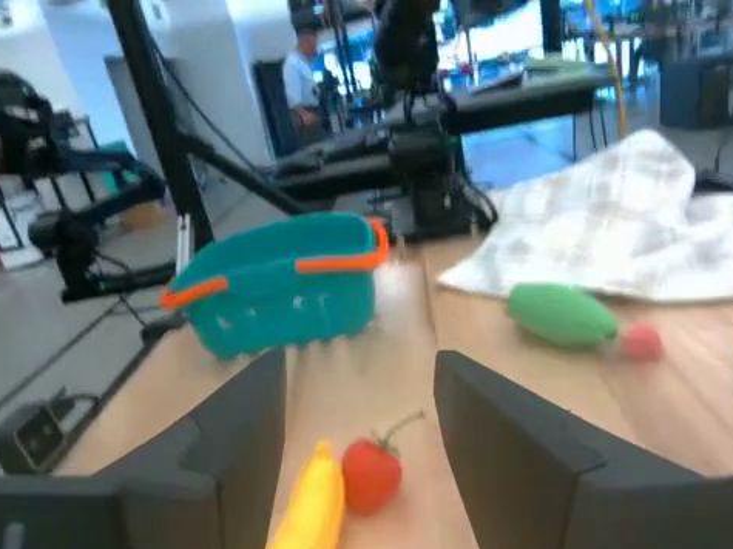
Q1. Picture the gripper moving 29 cm forward the way it points: would its fingertips end up past the small red toy strawberry at pixel (371, 461)? Return JSON.
A1. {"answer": true}

Q2. So in this frame, is the gripper off to the right or the left of the yellow banana? Return JSON.
A2. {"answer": "right"}

Q3. Sideways direction to move the gripper toward the small red toy strawberry at pixel (371, 461)? Return JSON.
A3. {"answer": "right"}

Q4. Would a 16 cm advance of the gripper push its fingertips past the spot where they're even with the yellow banana? Return JSON.
A4. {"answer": true}

